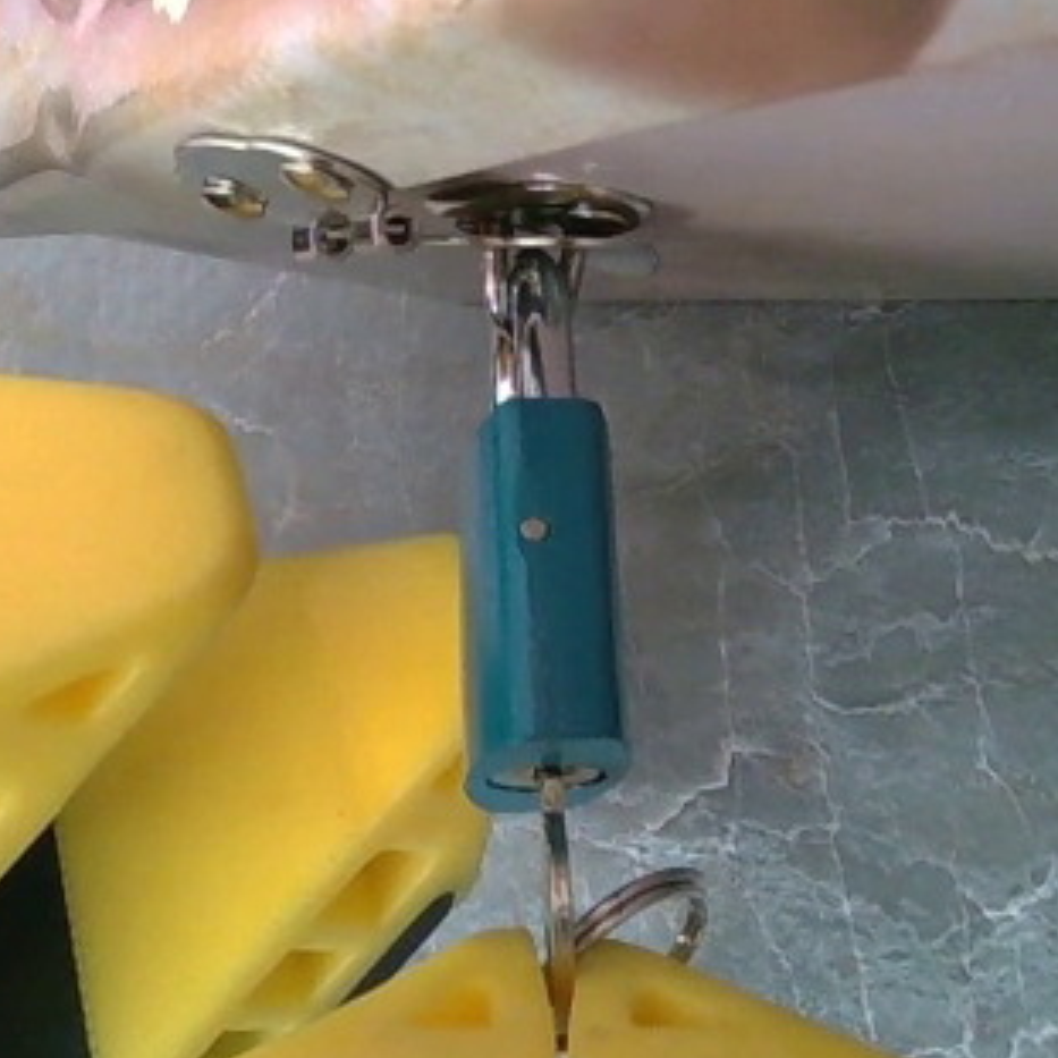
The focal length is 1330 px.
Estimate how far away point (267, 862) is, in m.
0.121
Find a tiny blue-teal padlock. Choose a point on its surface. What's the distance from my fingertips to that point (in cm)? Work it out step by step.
Where the fingertips would meet: at (574, 1006), depth: about 9.3 cm
Tiny blue-teal padlock: at (542, 627), depth: about 8.6 cm
Forward = object depth - fingertip depth = 8.6 - 9.3 = -0.7 cm
Right of the fingertips: about -0.2 cm
Down from the fingertips: about -2.7 cm
Distance = sqrt(forward^2 + right^2 + down^2) = sqrt((-0.7)^2 + (-0.2)^2 + (-2.7)^2) = 2.8 cm
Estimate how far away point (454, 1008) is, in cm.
8.1
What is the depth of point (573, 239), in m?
0.094
